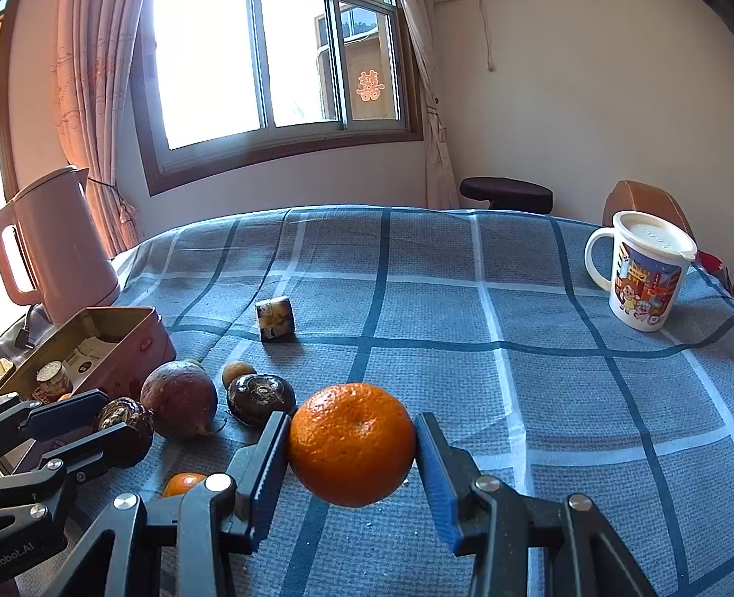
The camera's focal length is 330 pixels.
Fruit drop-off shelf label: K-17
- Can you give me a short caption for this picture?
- A robot gripper holds an orange fruit over a table with a blue plaid cloth.
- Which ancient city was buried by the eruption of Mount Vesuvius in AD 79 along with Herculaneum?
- Pompeii was buried by that eruption along with Herculaneum.
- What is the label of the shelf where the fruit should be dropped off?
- The fruit drop-off shelf is labelled K-17.
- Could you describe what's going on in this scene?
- A robotic gripper is holding an orange fruit above a table covered with a blue checked cloth. Other round produce, a tin, a pink kettle and a white cup with a colourful picture are also on the table. Behind it are a window and pinkish curtains.
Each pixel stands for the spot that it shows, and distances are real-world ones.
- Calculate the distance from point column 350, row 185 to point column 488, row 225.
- 59.6 in
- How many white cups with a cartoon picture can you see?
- Just one.
